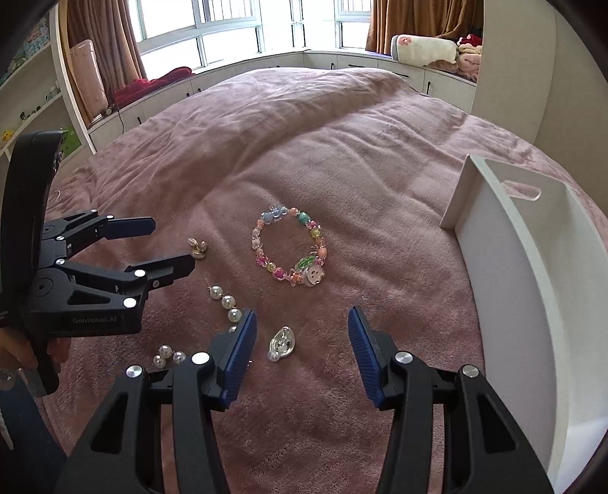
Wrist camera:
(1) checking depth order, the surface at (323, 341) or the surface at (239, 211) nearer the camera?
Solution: the surface at (323, 341)
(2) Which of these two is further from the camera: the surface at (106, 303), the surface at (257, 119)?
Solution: the surface at (257, 119)
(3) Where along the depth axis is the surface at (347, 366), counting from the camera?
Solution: 15.8 cm
